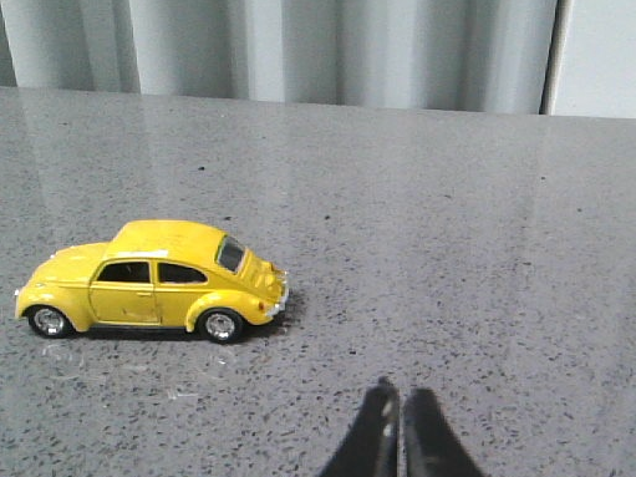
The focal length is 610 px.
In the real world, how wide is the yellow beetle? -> Just about 4.7 centimeters.
